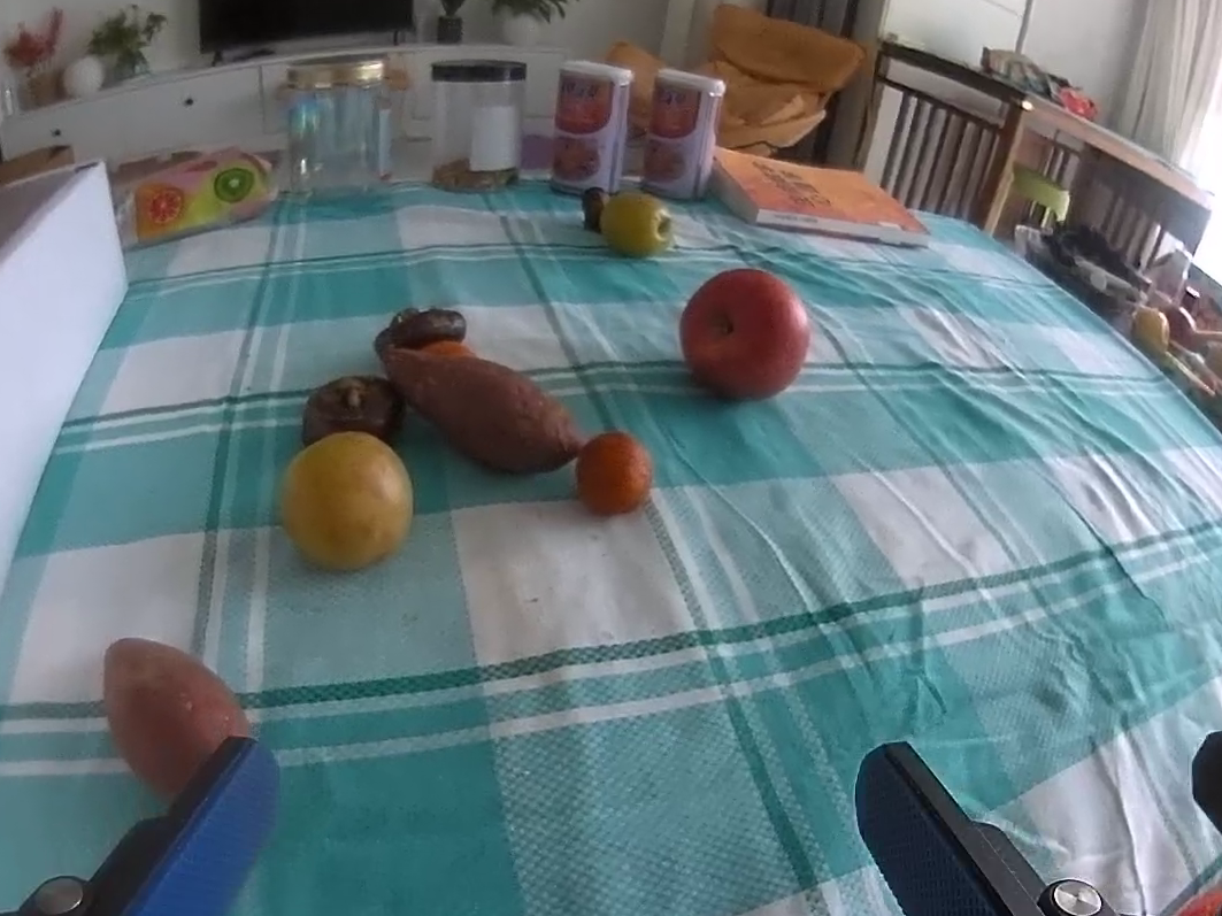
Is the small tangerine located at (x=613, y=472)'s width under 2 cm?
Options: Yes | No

No

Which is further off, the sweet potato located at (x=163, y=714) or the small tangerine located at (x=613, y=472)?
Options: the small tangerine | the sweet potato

the small tangerine

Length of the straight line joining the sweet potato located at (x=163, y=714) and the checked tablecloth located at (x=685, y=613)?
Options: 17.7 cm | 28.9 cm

17.7 cm

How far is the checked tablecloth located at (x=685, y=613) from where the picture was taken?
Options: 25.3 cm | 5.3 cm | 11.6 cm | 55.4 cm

25.3 cm

